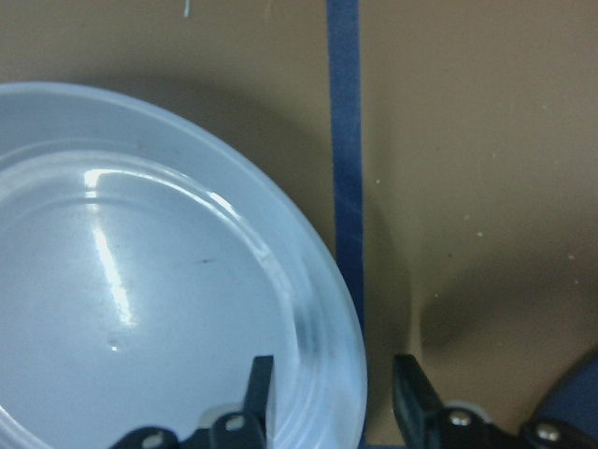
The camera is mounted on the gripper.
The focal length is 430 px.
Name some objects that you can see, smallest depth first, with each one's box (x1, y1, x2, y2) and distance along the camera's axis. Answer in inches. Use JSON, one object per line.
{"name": "dark blue object", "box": [327, 0, 363, 329], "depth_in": 5.3}
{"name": "dark blue object", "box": [535, 355, 598, 440], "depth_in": 6.1}
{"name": "white plastic plate", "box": [0, 83, 366, 449], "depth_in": 6.4}

